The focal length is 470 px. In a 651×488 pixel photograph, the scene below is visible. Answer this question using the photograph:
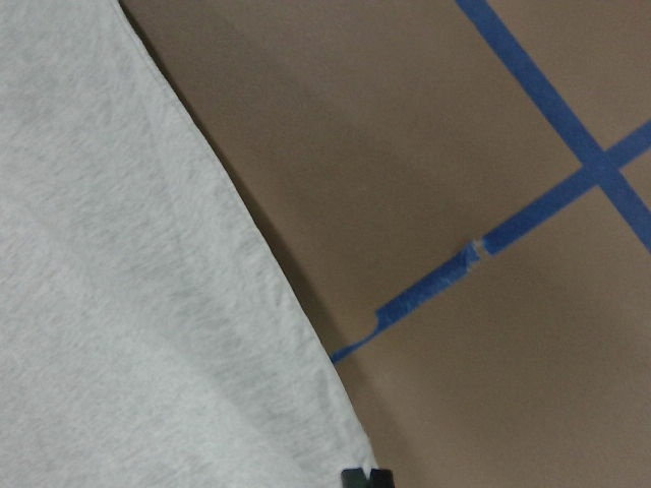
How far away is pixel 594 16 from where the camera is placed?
20.1 centimetres

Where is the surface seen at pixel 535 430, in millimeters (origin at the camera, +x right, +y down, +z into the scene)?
(98, 88, 219)

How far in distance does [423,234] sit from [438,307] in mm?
36

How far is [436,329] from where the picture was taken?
0.224 m

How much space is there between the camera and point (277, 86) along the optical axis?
0.229m

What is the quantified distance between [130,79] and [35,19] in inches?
2.46

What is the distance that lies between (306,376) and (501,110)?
5.79 inches

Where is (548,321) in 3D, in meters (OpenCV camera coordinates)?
(0.101, 0.036, 0.215)

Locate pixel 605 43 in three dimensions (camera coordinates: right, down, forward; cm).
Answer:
(12.0, -8.6, 20.1)

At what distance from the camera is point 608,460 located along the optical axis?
8.48 inches

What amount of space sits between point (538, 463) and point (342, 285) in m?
0.124

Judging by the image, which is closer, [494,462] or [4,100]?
[494,462]

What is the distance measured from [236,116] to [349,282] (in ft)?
0.325

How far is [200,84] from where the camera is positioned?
235 mm

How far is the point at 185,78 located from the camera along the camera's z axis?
0.773 ft

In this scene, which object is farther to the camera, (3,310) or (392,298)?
(3,310)

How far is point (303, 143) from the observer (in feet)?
0.749

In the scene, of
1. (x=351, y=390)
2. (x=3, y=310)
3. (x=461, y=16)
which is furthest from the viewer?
(x=3, y=310)

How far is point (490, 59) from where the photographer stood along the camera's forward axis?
0.211m

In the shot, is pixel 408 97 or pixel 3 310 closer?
pixel 408 97

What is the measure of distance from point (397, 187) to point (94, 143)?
0.156 meters

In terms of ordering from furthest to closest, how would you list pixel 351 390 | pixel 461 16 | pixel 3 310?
pixel 3 310 > pixel 351 390 > pixel 461 16

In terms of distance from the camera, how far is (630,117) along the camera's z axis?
0.659ft
